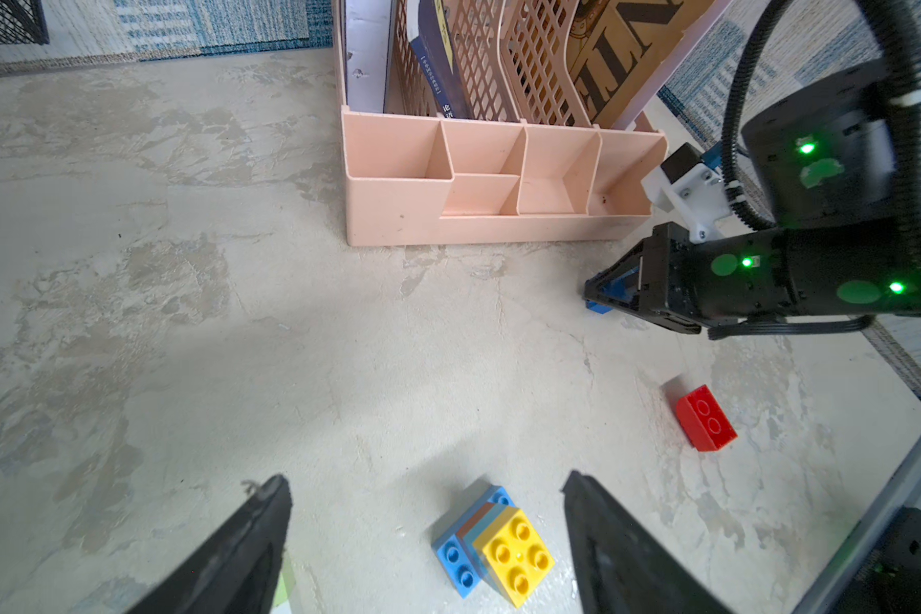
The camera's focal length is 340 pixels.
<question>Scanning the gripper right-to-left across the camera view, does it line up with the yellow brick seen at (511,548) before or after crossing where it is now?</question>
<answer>before</answer>
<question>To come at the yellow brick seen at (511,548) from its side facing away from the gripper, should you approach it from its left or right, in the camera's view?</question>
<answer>right</answer>
